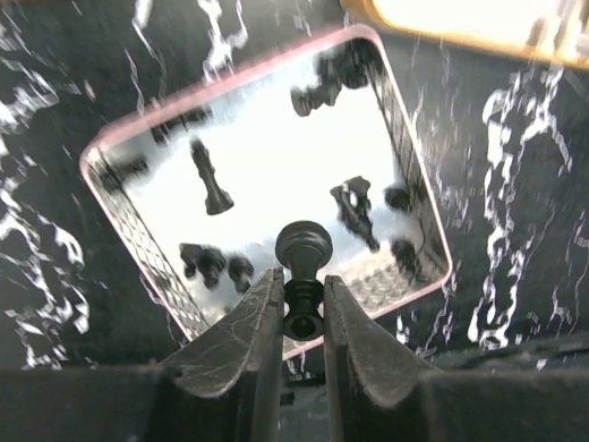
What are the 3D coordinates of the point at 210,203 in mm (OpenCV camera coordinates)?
(-54, -11, 321)

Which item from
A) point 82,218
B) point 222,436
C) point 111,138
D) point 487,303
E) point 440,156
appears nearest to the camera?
point 222,436

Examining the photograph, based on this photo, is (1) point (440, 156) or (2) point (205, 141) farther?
(1) point (440, 156)

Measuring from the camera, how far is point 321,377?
397mm

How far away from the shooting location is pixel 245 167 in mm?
316

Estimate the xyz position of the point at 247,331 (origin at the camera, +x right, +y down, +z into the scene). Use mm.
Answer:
(-9, 21, 94)

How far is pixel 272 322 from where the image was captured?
0.102 metres

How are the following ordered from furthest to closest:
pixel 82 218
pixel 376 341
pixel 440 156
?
pixel 440 156, pixel 82 218, pixel 376 341

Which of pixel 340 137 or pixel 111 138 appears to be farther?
pixel 340 137

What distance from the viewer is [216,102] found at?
0.975 ft

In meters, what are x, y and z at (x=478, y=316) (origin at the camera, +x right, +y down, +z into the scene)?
(0.152, 0.079, 0.399)

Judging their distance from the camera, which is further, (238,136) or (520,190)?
(520,190)

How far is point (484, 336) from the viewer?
0.408 metres

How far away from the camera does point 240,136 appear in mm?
307

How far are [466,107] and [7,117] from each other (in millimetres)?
285

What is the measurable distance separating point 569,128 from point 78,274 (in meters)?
0.358

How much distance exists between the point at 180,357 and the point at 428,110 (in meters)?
0.281

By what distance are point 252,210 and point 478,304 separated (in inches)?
8.06

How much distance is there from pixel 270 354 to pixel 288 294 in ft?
0.172

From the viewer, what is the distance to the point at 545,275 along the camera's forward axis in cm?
39.4

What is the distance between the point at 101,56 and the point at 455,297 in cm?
30.4

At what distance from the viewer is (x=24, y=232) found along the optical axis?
313mm

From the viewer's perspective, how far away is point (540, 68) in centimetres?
32.5
